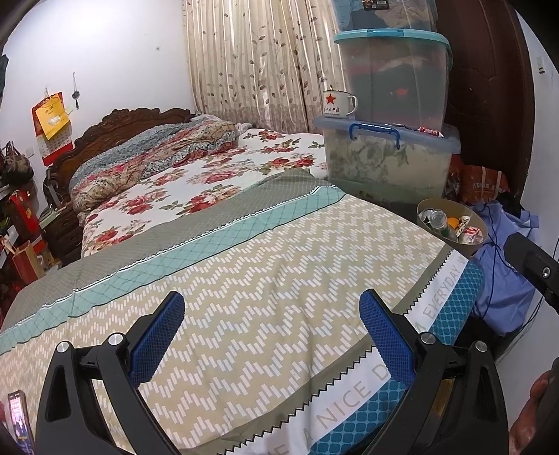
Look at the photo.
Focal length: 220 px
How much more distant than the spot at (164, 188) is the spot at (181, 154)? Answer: Roughly 35.3 cm.
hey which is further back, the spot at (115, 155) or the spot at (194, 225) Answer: The spot at (115, 155).
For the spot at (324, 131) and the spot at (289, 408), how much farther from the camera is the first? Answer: Roughly 50.1 cm.
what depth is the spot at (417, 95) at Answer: Roughly 44.2 cm.
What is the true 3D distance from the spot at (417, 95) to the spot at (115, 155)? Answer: Roughly 205.9 cm.
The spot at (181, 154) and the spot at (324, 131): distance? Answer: Roughly 111.7 cm.
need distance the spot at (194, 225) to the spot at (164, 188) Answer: Roughly 68.2 cm.
